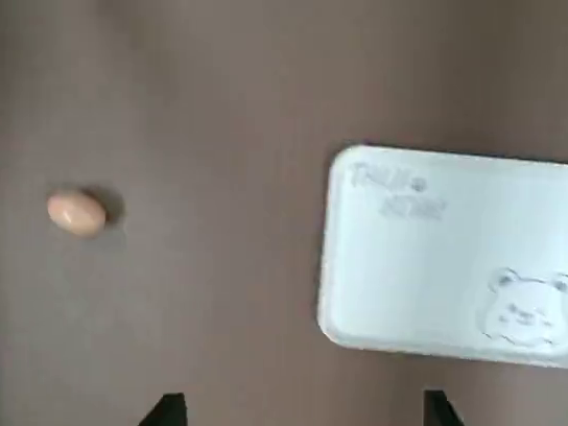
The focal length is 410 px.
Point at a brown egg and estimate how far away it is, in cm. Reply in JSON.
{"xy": [77, 213], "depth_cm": 42.7}
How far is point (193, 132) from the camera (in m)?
0.43
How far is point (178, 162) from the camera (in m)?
0.44
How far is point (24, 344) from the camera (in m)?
0.49
